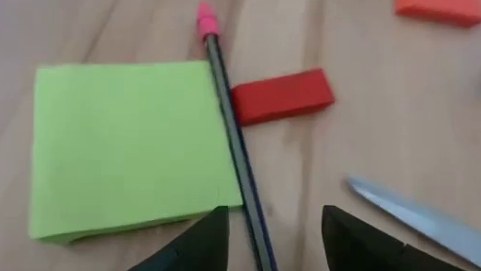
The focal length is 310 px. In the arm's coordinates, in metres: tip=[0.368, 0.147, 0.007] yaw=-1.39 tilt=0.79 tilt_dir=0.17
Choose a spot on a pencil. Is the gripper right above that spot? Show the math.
Pencil: at (243, 177)
Where the gripper would land: (270, 227)
Gap right in the picture ≈ -0.011 m
Gap up in the picture ≈ 0.020 m
Picture right, in the arm's axes = (cos(yaw), sin(yaw)) = (cos(-1.39), sin(-1.39)) = (0.180, -0.984)
Picture up, in the arm's axes = (-sin(yaw), cos(yaw)) = (0.984, 0.180)
Move = gap right · picture right + gap up · picture up = -0.011 · (0.180, -0.984) + 0.020 · (0.984, 0.180) = (0.018, 0.014) m
Target = tip + move = (0.368, 0.147) + (0.018, 0.014) = (0.386, 0.161) m
Distance to move = √(0.018² + 0.014²) = 0.023 m
Lined up (within 0.02 m)? 0.023 ≥ 0.02, so no
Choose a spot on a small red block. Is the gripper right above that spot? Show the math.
Small red block: at (283, 95)
Where the gripper would land: (270, 227)
Gap right in the picture ≈ 0.007 m
Gap up in the picture ≈ 0.062 m
Picture right, in the arm's axes = (cos(yaw), sin(yaw)) = (cos(-1.39), sin(-1.39)) = (0.180, -0.984)
Picture up, in the arm's axes = (-sin(yaw), cos(yaw)) = (0.984, 0.180)
Move = gap right · picture right + gap up · picture up = 0.007 · (0.180, -0.984) + 0.062 · (0.984, 0.180) = (0.062, 0.004) m
Target = tip + move = (0.368, 0.147) + (0.062, 0.004) = (0.430, 0.151) m
Distance to move = √(0.062² + 0.004²) = 0.062 m
Lined up (within 0.02 m)? 0.062 ≥ 0.02, so no
